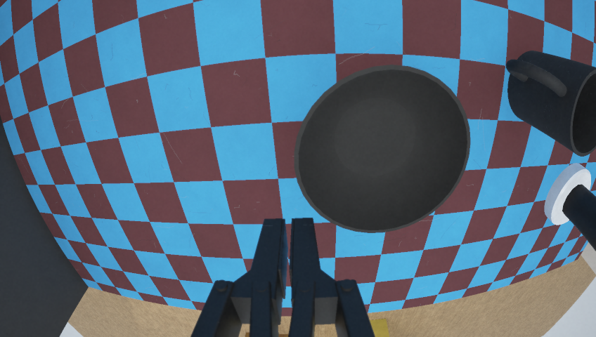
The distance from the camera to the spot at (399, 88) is 18.0 cm.
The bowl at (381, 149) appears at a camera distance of 21.5 cm.
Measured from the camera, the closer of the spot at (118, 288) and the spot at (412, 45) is the spot at (412, 45).
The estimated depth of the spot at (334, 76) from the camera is 19.2 cm.
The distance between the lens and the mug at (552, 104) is 13.0 cm.
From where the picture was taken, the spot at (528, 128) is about 19.9 cm away.
